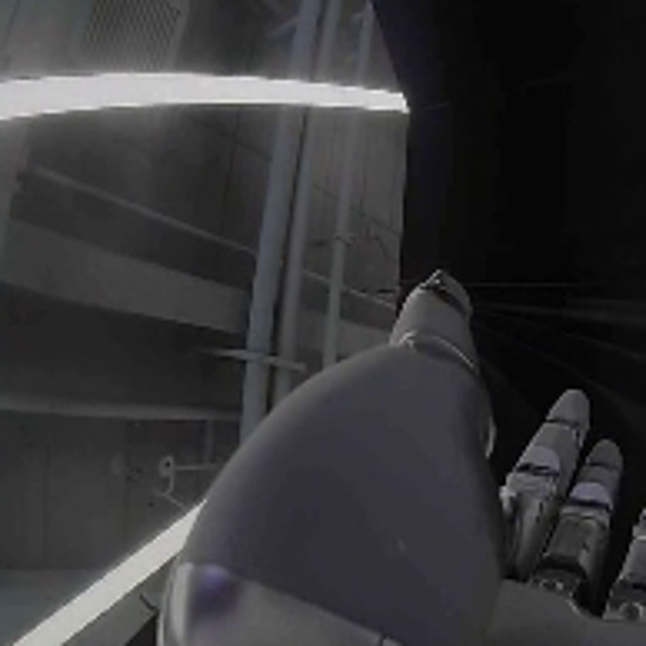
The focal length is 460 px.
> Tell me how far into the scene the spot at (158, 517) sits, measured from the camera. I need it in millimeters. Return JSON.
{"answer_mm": 2583}
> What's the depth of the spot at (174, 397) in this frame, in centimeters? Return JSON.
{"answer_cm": 248.0}
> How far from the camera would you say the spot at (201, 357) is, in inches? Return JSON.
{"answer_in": 100.6}
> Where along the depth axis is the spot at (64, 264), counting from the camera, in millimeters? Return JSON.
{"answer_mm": 1964}
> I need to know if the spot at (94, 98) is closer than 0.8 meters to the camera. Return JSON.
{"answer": false}
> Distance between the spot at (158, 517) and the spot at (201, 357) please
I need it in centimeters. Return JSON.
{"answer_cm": 82.1}
